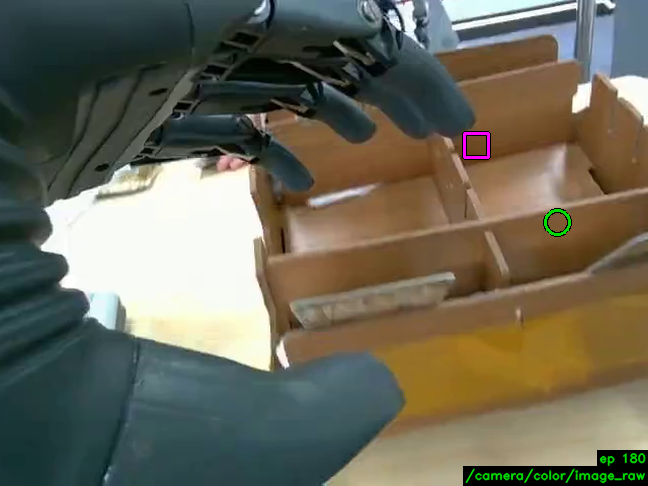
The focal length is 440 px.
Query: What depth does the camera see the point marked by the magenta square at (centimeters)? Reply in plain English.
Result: 27.5 cm or so.
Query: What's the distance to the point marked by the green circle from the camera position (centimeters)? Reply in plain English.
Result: Roughly 19.5 cm.
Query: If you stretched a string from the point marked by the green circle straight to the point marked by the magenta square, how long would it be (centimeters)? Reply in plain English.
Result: Close to 9.6 cm.
